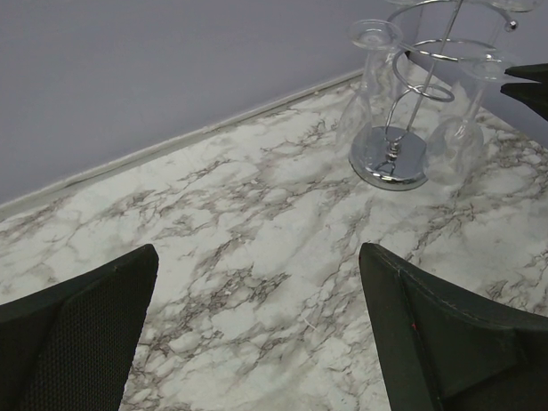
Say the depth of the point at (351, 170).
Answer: The distance between the lens and the point at (351, 170) is 62.0 centimetres.
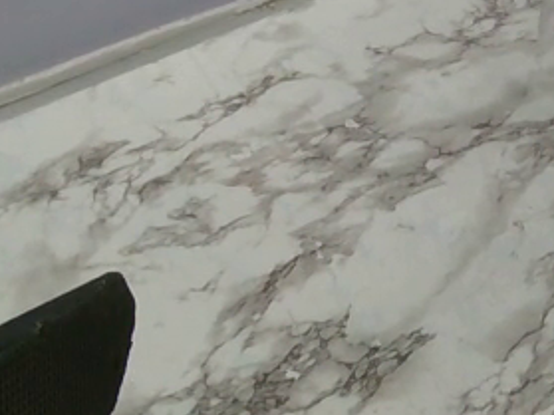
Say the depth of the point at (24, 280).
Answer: The distance between the lens and the point at (24, 280) is 55.3 centimetres.
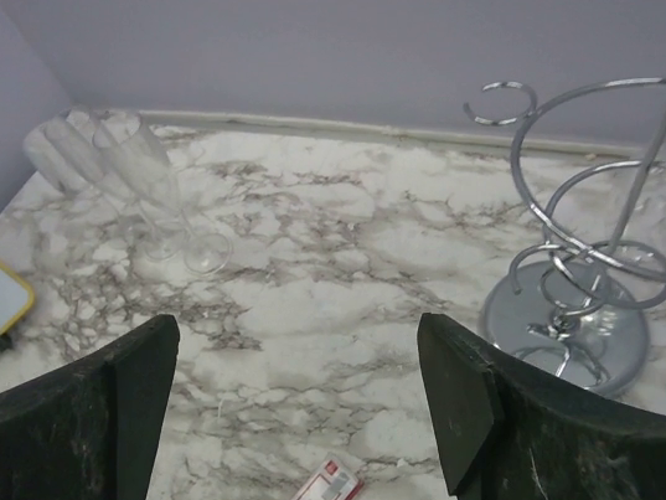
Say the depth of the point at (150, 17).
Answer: The distance between the lens and the point at (150, 17) is 69.5 centimetres.
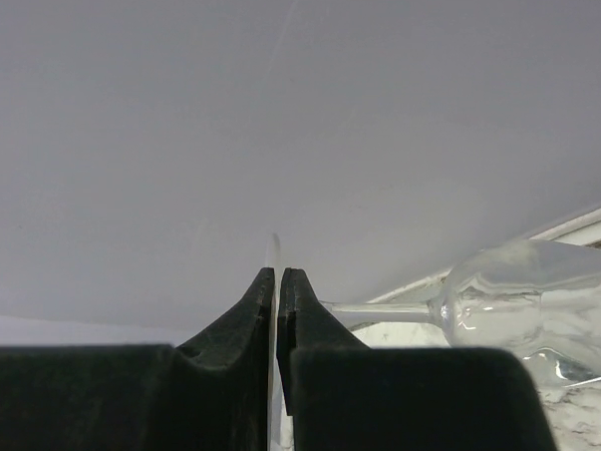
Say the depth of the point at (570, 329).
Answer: The distance between the lens and the point at (570, 329) is 28.3 centimetres.
